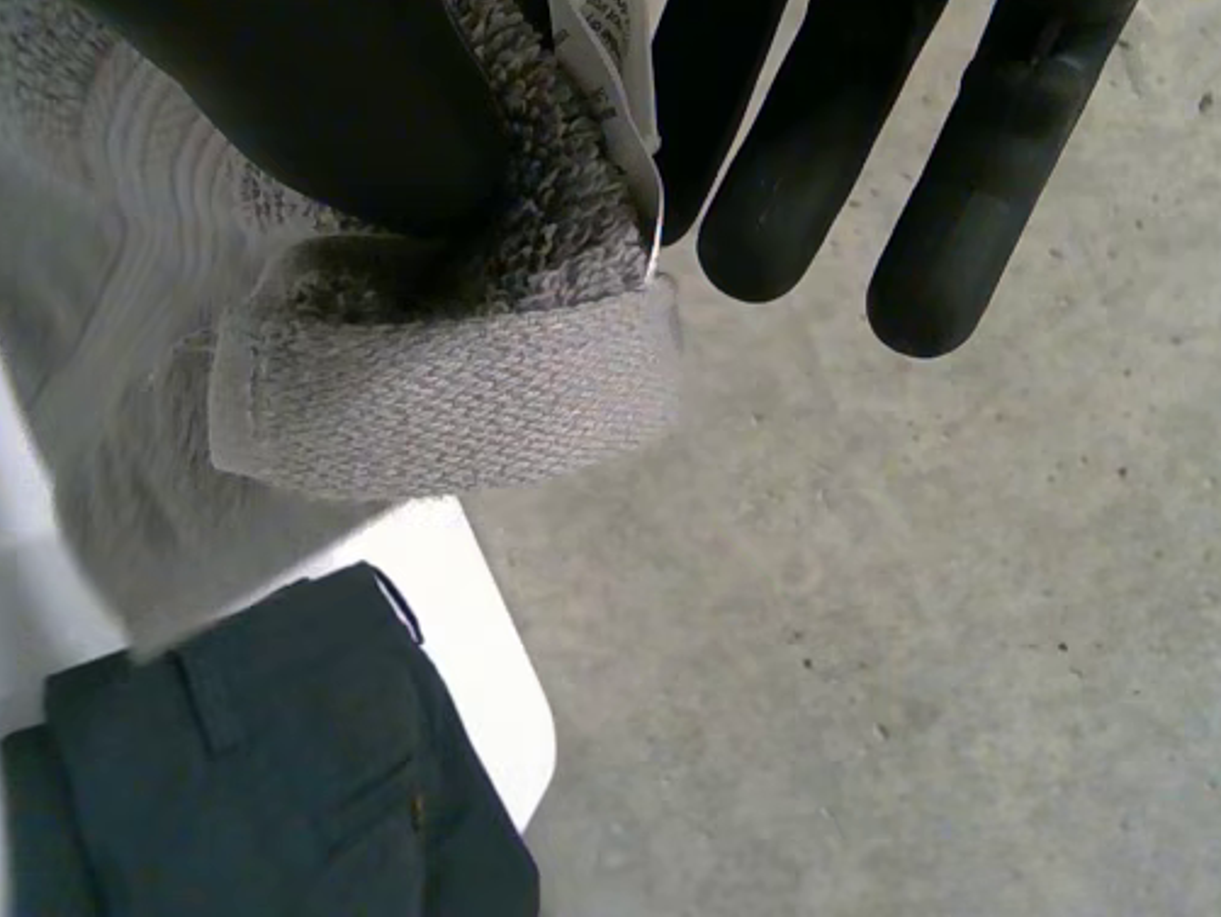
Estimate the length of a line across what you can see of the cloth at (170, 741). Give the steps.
Actual size ≈ 21.8 cm
Opposite edges: (6, 741), (468, 741)
Apparent size = 468 − 6 = 462 px
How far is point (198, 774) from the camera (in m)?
0.365
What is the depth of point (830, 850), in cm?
73.3
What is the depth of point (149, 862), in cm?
34.1
